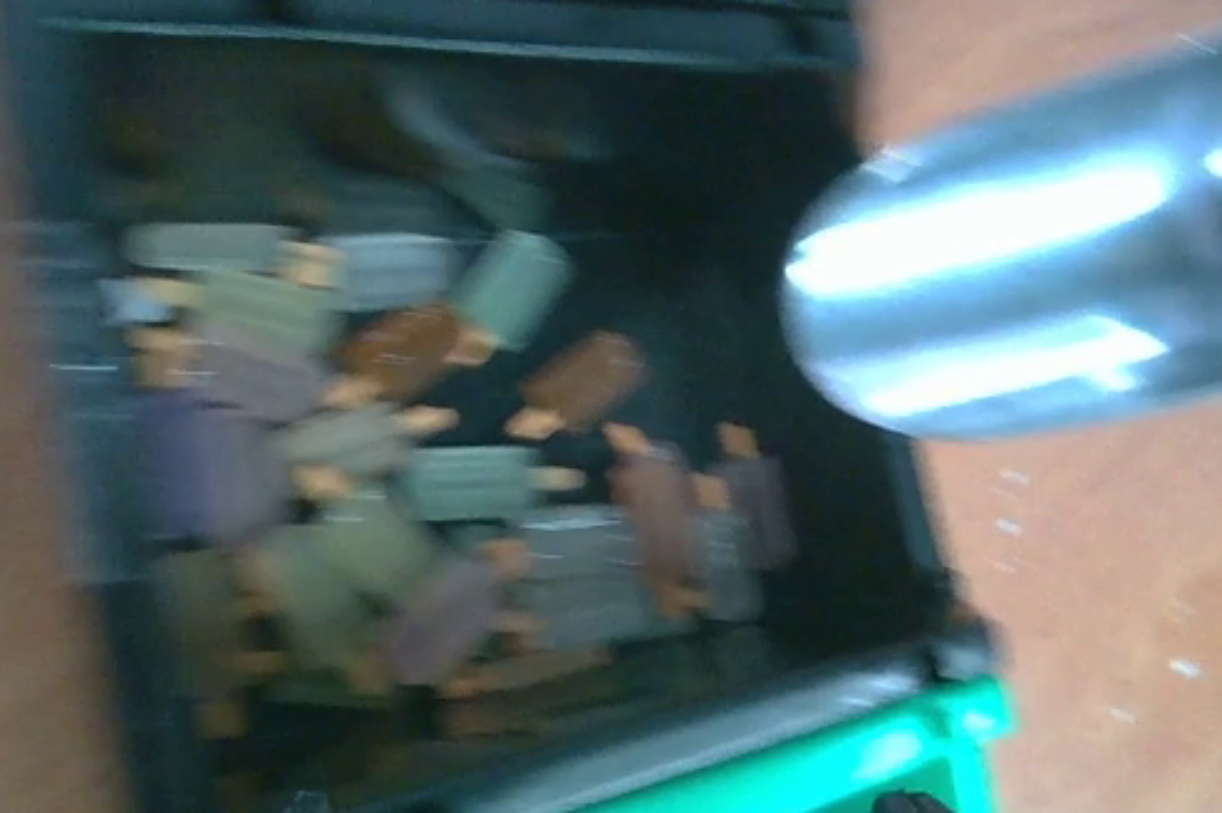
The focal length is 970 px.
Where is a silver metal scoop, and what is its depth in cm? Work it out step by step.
Position in the image: (1141, 239)
Opposite edges: (1075, 86), (1142, 409)
Span in the image = sqrt((1142 - 1075)^2 + (409 - 86)^2) = 330 px
Real span ≈ 5.7 cm
Distance from the camera = focal length * real span / span in the image = 970 * 5.7 / 330 = 16.8 cm
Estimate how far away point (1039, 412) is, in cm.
17.7
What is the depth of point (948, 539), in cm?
27.5
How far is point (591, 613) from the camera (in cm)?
21.1
